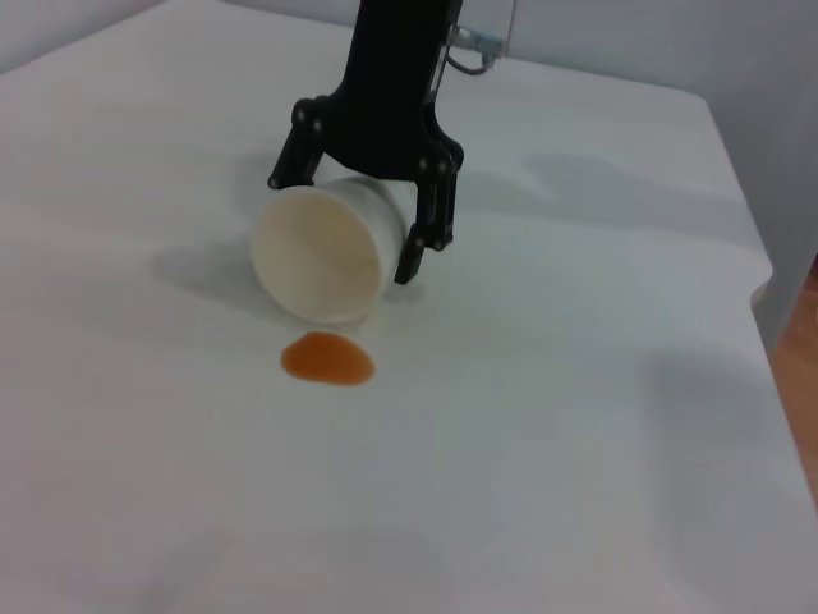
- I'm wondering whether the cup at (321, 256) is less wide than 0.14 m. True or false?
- True
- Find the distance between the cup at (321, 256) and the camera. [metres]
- About 0.398 m
